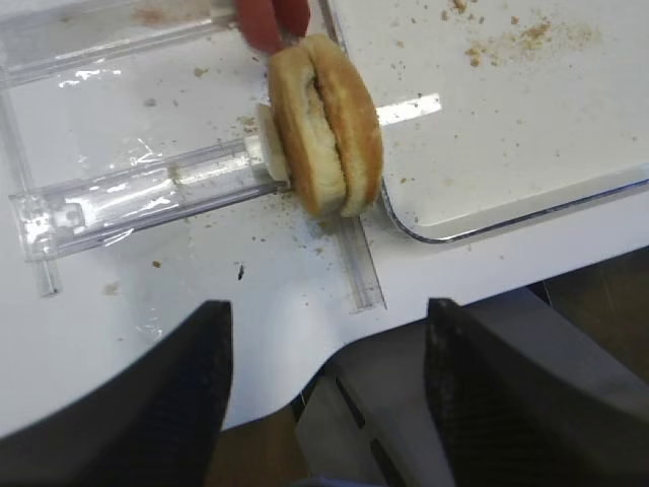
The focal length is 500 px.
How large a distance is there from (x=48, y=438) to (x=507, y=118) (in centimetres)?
30.1

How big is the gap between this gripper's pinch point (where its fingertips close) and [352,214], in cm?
12.9

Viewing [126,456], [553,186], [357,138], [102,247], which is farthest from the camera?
[553,186]

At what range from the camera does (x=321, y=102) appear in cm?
22.0

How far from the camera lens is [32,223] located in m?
0.282

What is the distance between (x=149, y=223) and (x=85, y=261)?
41 mm

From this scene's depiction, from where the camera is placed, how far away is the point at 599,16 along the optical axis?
0.320 metres

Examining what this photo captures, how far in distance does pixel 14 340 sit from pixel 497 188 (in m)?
0.292

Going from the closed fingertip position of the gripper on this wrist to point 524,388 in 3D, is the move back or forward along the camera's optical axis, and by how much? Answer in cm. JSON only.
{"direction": "back", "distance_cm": 4.4}

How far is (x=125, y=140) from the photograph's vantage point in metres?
0.290

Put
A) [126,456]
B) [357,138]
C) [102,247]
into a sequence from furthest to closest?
[102,247] > [357,138] > [126,456]

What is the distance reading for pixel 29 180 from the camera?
0.284 meters

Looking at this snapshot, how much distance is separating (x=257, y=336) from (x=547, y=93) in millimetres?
232

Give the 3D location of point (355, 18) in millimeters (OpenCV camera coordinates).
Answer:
(18, -123, 305)

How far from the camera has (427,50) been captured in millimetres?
307

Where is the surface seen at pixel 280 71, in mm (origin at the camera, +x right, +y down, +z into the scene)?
(-20, -67, 224)

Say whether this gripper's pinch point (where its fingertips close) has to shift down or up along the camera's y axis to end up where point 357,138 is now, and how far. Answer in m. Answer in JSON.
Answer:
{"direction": "up", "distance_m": 0.062}

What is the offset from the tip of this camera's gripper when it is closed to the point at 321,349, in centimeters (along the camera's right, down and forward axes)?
(-0.3, 4.9, 17.3)

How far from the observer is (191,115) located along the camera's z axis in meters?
0.295

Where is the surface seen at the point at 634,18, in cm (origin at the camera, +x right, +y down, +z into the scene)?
(19.9, -12.9, 32.2)

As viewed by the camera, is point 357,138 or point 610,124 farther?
point 610,124

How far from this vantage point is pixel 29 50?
0.947 ft

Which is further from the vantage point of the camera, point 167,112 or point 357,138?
point 167,112

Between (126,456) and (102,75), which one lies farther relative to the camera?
(102,75)

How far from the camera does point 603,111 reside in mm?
316

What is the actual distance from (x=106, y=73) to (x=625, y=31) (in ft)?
1.058

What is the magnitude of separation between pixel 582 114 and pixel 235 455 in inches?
40.97
